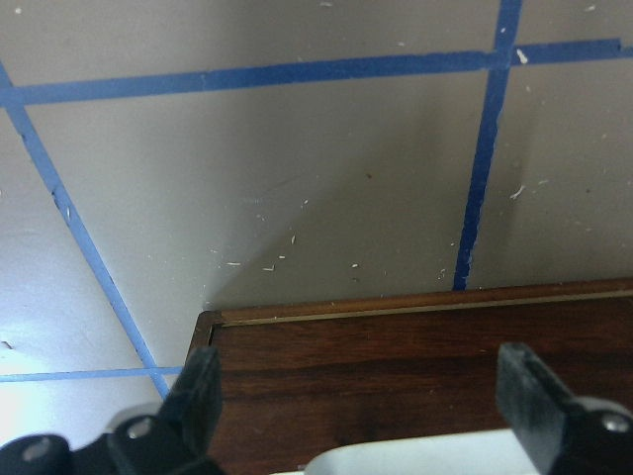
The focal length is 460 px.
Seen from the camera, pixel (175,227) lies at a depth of 11.0 inches.
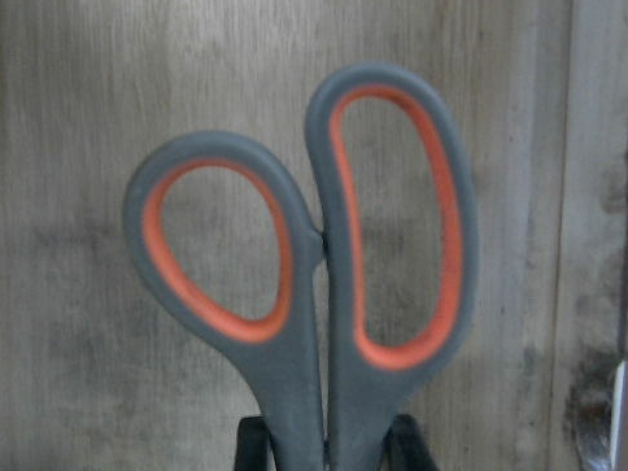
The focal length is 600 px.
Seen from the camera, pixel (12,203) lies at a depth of 7.5 inches.
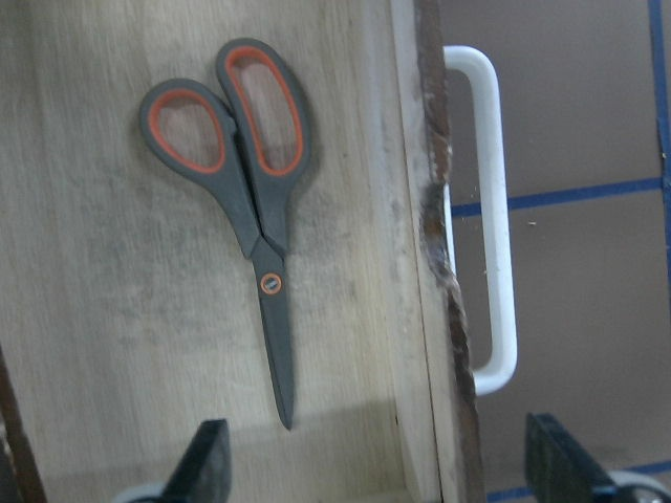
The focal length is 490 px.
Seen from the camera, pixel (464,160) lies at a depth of 14.6 inches.
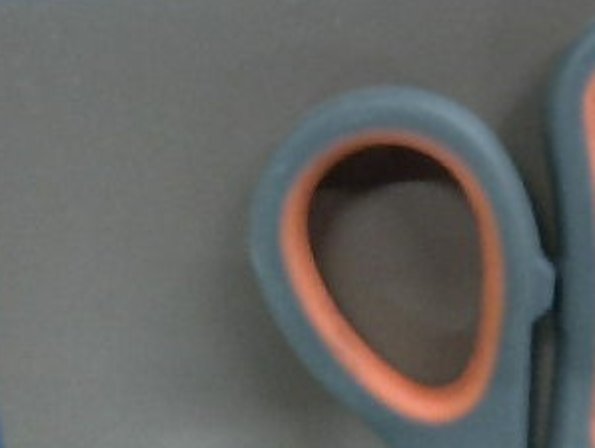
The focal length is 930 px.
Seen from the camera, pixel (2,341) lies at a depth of 6.0 inches.
